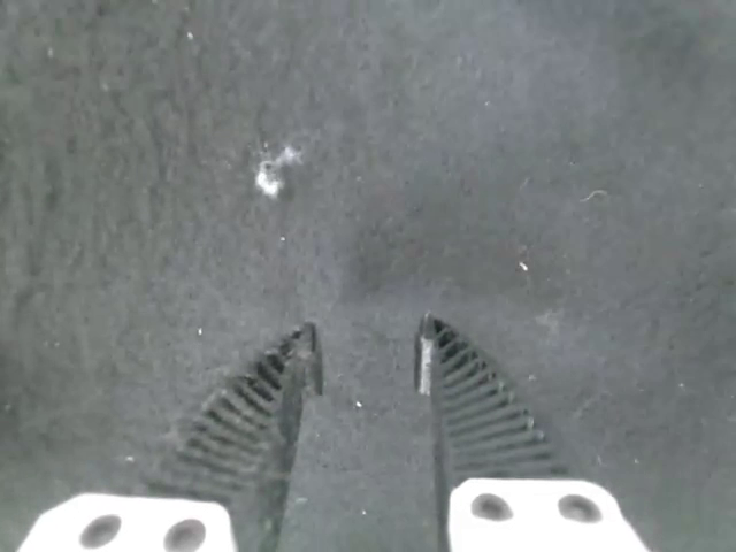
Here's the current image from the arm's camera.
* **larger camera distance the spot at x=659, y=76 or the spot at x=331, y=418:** The spot at x=331, y=418.
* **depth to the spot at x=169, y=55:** 11.7 centimeters.
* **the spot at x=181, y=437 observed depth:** 9.0 centimeters.
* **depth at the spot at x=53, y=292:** 13.3 centimeters.
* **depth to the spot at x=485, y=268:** 13.1 centimeters.
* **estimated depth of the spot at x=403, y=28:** 11.6 centimeters.
